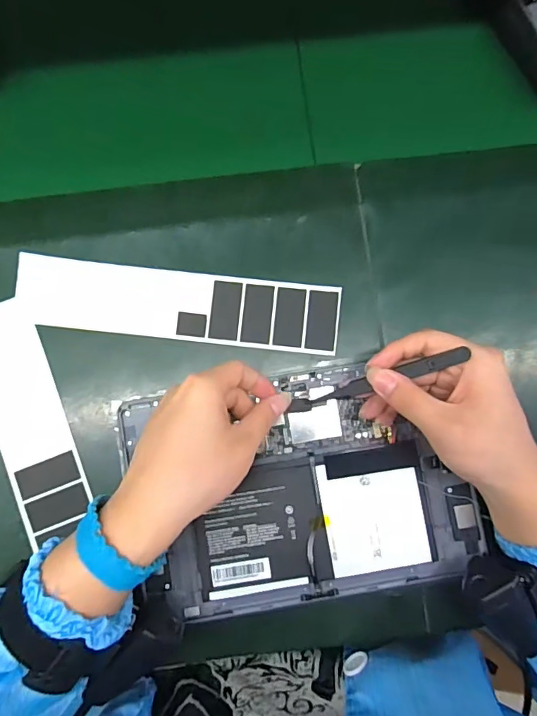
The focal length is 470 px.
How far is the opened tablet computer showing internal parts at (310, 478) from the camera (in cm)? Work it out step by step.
Opposite edges: (170, 546), (485, 546)
Real size ≈ 23.7 cm
Size in pixels = 485 - 170 = 315 px
Depth = focal length · real size / size in pixels = 470 · 23.7 / 315 = 35.4 cm
